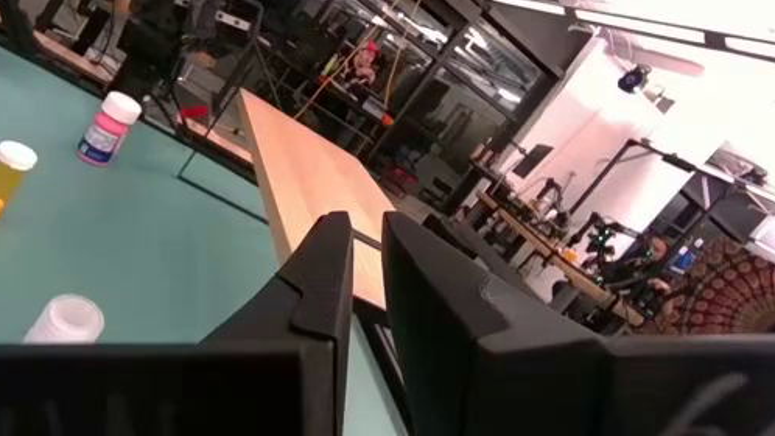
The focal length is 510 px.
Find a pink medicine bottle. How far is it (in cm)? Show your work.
Pixel: (119, 114)
Edges: (89, 163), (127, 97)
Size in pixels = √((127 − 89)² + (163 − 97)²) = 76 px
Real size ≈ 8.3 cm
Distance from the camera = focal length × real size ÷ size in pixels = 510 × 8.3 ÷ 76 = 55.7 cm
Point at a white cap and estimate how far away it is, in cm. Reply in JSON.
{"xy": [14, 154], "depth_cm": 37.1}
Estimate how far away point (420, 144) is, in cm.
438.8
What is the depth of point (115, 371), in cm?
3.4
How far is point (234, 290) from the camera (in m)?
0.516
